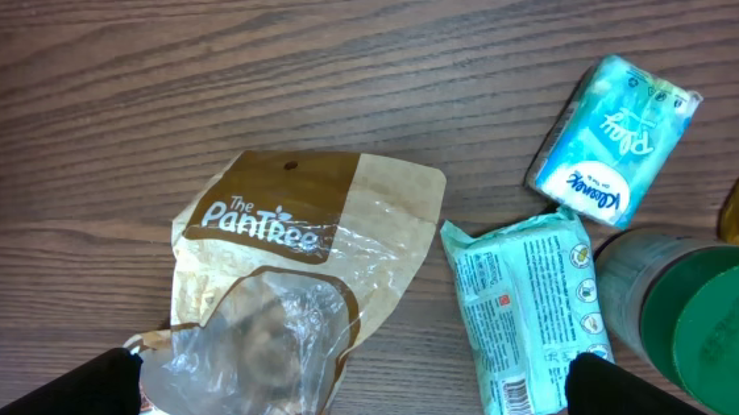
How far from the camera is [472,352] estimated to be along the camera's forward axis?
258 mm

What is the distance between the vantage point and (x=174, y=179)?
10.36 inches

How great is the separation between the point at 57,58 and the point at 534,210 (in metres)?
0.304

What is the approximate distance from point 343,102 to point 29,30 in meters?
0.202

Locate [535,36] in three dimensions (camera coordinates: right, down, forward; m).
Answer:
(0.092, -0.094, 0.237)

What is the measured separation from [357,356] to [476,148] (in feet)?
0.476

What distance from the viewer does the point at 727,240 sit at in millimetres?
234

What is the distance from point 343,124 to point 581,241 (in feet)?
0.472

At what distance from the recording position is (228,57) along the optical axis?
253mm

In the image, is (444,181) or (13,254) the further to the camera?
(13,254)

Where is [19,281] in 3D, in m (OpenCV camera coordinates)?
(-0.235, 0.050, 0.280)

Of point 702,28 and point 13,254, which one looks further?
point 13,254

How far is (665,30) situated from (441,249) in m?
0.169

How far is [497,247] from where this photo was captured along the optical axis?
0.219 metres

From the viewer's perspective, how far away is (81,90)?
0.263 meters

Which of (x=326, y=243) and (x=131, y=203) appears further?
(x=131, y=203)

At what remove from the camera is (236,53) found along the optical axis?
252mm

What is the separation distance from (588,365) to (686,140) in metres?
0.209

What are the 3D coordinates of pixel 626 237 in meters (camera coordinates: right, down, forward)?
(0.140, 0.017, 0.233)

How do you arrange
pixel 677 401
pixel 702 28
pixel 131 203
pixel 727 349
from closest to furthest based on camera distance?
pixel 677 401, pixel 727 349, pixel 702 28, pixel 131 203

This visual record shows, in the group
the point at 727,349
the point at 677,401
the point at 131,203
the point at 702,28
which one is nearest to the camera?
the point at 677,401

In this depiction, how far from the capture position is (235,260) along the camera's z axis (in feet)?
0.667

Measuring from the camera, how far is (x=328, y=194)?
0.202 metres
